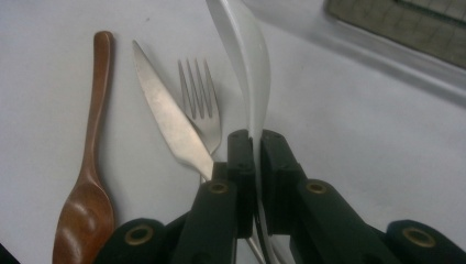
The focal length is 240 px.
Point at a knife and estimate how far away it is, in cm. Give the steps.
Location: (184, 140)
Opposite edges: (156, 119), (177, 107)
Size in the image = sqrt((177 - 156)**2 + (119 - 107)**2) = 24 px
True size ~ 1.7 cm
Distance = focal length * true size / size in the image = 240 * 1.7 / 24 = 17.0 cm
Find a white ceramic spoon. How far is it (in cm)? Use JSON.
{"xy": [239, 30], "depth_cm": 9.4}
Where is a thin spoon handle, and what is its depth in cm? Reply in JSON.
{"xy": [102, 37], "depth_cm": 18.5}
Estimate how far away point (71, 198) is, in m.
0.156
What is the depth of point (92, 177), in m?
0.159
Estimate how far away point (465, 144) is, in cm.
13.7
